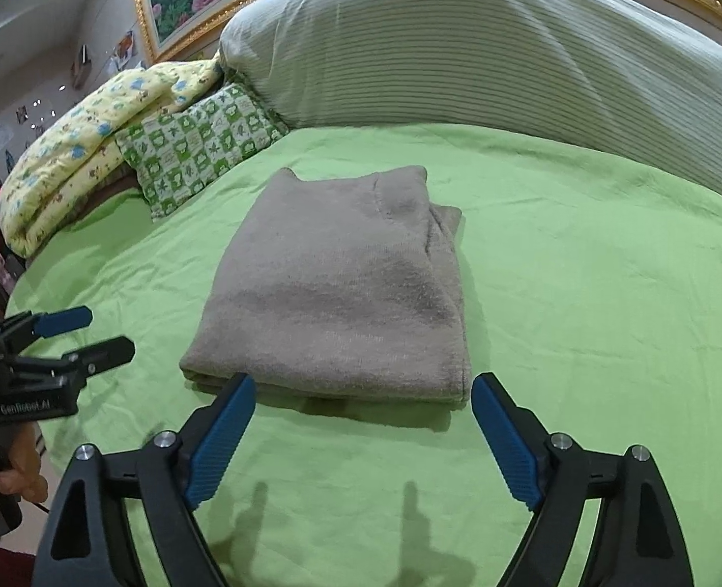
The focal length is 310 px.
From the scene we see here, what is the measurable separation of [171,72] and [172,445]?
0.819 m

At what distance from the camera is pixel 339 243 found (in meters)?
0.254

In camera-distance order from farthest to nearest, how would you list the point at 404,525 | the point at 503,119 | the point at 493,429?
the point at 503,119 > the point at 404,525 > the point at 493,429

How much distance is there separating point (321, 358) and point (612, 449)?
224 millimetres

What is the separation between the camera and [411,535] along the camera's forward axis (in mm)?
150

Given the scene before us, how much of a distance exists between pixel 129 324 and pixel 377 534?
35.4 centimetres

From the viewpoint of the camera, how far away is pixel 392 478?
0.179m

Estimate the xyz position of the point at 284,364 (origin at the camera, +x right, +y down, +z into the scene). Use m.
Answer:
(-0.052, 0.048, 0.205)

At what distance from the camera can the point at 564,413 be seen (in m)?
0.184

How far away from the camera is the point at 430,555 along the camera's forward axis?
0.452 ft

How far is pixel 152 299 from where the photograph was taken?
340mm

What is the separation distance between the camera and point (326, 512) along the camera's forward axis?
0.167m

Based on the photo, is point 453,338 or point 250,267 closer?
point 453,338

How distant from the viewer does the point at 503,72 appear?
34.5 cm

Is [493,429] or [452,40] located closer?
[493,429]

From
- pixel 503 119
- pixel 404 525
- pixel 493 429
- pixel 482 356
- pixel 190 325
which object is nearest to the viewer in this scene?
pixel 493 429

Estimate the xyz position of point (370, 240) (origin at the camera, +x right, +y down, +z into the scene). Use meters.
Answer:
(0.008, -0.042, 0.246)

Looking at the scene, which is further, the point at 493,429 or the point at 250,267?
the point at 250,267

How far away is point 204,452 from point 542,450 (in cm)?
9.4

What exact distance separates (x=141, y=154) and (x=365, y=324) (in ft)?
1.914

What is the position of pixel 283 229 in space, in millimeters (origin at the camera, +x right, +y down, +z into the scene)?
(-74, -61, 290)

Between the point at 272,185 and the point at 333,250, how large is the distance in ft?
0.609

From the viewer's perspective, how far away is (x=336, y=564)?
14.0 cm
